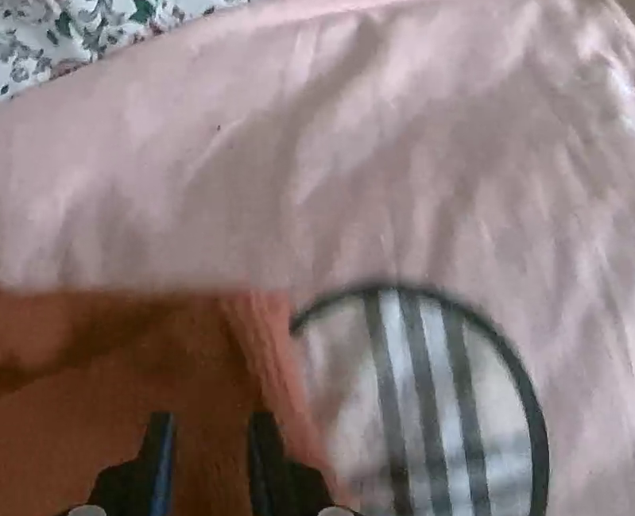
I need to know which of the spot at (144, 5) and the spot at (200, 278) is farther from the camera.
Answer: the spot at (144, 5)
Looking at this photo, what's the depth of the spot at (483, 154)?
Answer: ~18.1 cm
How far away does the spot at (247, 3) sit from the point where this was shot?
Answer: ~24.4 cm
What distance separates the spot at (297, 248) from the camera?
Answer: ~18.2 cm
